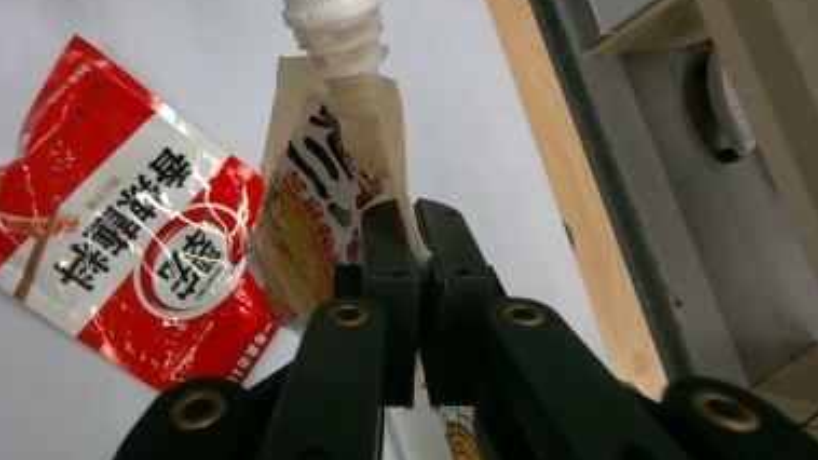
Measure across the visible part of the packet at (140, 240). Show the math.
True size ≈ 19.2 cm
Opposite edges: (19, 149), (269, 337)
Apparent size = √((269 − 19)² + (337 − 149)²) = 313 px
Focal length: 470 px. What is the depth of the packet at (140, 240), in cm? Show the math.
Distance = focal length × true size / apparent size = 470 × 19.2 / 313 = 28.8 cm
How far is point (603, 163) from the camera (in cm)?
138.6
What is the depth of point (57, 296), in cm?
28.1
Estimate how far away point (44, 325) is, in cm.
27.8
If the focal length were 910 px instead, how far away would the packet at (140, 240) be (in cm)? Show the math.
Distance = focal length × true size / apparent size = 910 × 19.2 / 313 = 55.8 cm
